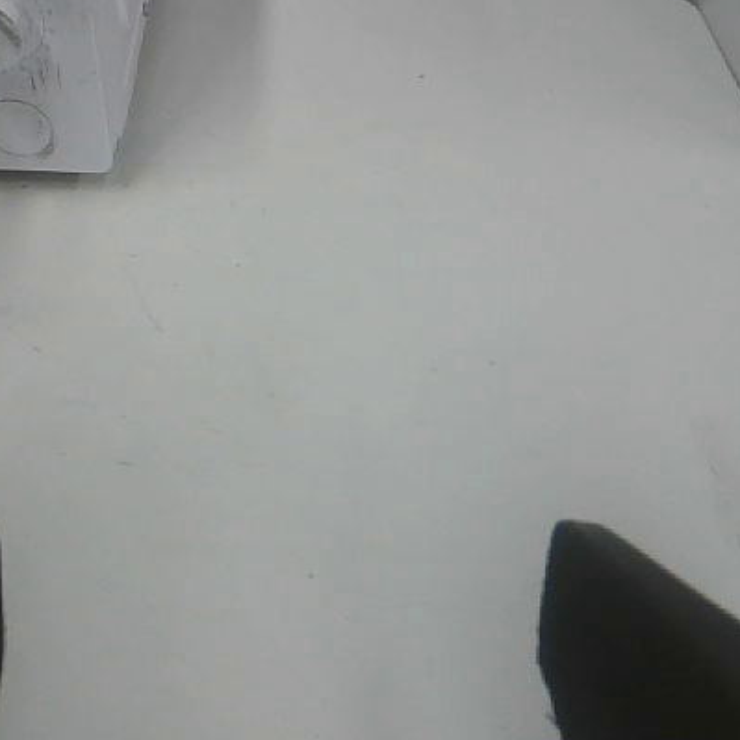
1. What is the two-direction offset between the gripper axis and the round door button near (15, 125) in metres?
left: 0.128 m and up: 0.009 m
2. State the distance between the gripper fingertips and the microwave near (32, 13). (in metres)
0.389 m
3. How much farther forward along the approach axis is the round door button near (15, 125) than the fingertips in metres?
0.402 m
